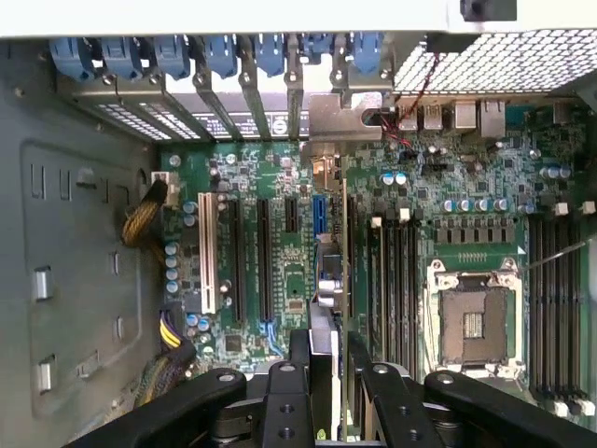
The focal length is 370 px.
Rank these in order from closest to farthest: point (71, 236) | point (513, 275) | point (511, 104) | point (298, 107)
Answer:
point (71, 236), point (298, 107), point (511, 104), point (513, 275)

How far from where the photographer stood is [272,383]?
3.85 inches

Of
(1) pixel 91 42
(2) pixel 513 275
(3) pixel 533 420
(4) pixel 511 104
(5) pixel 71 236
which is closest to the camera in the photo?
(3) pixel 533 420

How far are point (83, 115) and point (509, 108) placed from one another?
10.68 inches

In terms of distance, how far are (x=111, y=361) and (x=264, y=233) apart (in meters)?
0.12

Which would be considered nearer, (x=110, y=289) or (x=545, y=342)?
(x=110, y=289)

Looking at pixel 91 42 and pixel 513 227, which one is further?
pixel 513 227

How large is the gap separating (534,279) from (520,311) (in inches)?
1.04

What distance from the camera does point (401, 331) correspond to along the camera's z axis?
10.77 inches

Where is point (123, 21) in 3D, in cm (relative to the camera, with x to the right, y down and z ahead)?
(-5.7, -6.7, 11.8)

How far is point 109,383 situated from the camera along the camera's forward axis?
8.10 inches

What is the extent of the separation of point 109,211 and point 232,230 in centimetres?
8.4

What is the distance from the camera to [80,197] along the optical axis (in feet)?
0.59

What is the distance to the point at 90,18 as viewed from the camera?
118 millimetres

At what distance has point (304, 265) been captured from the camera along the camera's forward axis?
274 mm

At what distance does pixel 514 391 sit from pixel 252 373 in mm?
199

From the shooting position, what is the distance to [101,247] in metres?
0.20

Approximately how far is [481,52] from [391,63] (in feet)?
0.16

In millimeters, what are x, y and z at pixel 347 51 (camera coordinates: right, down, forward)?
(21, -75, 156)

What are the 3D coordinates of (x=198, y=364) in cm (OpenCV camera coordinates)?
(-7.5, 10.2, 27.5)

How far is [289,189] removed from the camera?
0.27m

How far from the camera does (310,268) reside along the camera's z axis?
0.899 ft

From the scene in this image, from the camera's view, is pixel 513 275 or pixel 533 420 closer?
pixel 533 420
